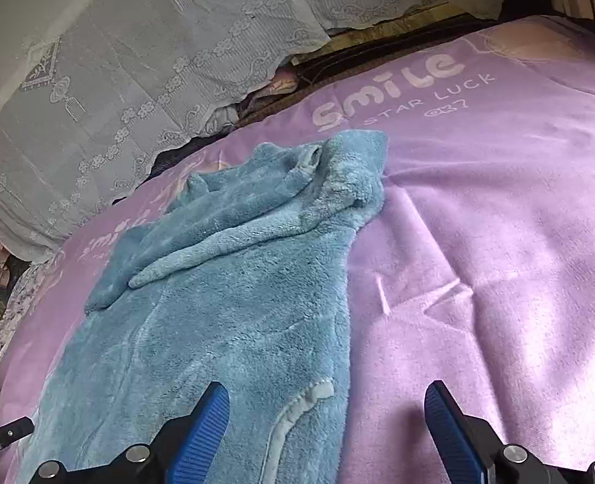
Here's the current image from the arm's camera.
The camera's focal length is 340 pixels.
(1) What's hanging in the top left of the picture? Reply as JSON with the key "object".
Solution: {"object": "white lacy cloth"}
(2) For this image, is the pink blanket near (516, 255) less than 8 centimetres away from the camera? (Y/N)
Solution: N.
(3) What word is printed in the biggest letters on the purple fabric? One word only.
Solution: Smile
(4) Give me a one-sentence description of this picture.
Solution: A two-fingered gripper is over a partly folded, fuzzy blue fabric item lying on a purple printed cover, with a white lacy cloth hanging behind.
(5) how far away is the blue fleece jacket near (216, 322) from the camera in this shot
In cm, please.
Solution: 20.2 centimetres.
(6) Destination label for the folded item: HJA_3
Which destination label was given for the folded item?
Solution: The folded item's destination label is HJA_3.
